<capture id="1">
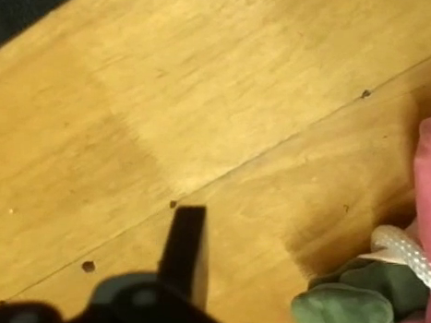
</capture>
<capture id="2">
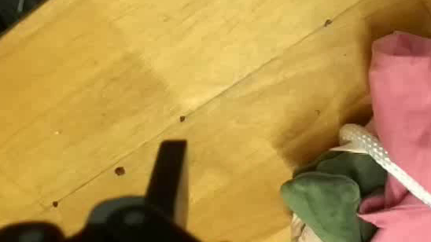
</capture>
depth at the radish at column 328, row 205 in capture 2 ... 45.5 cm
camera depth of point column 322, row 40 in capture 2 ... 45.5 cm
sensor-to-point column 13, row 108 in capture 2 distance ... 49.0 cm
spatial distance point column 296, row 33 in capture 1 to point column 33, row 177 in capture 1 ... 19.5 cm
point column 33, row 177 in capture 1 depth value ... 45.3 cm
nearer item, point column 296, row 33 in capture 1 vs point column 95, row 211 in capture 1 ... Point column 296, row 33 in capture 1
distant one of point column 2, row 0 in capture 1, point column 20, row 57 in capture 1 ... Point column 2, row 0 in capture 1
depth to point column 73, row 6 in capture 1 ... 40.2 cm
